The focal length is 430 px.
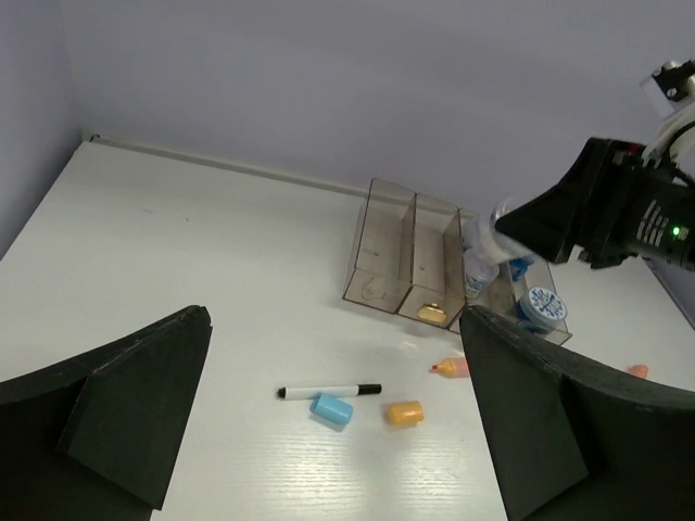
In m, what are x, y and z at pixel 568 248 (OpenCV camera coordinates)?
(0.178, -0.016, 0.346)

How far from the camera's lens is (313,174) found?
0.770m

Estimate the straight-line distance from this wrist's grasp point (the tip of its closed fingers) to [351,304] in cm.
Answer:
44.0

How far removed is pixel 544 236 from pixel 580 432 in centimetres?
32.1

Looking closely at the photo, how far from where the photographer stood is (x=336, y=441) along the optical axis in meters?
0.454

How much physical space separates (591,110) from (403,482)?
65.7 centimetres

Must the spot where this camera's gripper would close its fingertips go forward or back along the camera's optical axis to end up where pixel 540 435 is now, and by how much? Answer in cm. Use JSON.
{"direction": "back", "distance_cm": 6.0}

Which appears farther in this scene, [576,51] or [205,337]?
[576,51]

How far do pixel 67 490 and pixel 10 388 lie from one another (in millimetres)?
22

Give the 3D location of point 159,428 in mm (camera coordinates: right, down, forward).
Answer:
(-51, 43, 113)

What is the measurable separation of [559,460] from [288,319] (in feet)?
1.560

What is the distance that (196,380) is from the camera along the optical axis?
0.140 metres

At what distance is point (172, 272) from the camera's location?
21.08 inches

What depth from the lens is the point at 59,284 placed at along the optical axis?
47.9 cm

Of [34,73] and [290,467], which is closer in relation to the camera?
[290,467]

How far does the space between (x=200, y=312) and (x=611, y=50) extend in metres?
0.749

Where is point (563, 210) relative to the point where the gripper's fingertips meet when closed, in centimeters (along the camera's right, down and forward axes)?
(18.1, -6.3, 19.8)

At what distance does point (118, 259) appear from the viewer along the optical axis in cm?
52.4

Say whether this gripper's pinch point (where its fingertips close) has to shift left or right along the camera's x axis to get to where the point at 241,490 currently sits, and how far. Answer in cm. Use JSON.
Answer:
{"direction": "left", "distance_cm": 9.7}

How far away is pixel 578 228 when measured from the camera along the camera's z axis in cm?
34.1

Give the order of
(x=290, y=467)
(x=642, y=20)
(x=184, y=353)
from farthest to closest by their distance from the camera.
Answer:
1. (x=642, y=20)
2. (x=290, y=467)
3. (x=184, y=353)

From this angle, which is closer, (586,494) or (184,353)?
(586,494)

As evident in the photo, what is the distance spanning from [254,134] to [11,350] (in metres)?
0.455

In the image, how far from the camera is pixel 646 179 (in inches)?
12.14

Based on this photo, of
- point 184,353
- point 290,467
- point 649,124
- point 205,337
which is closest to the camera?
point 184,353

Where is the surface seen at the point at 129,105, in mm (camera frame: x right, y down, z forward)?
(-345, -252, 658)

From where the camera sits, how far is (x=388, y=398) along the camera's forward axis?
1.661 ft
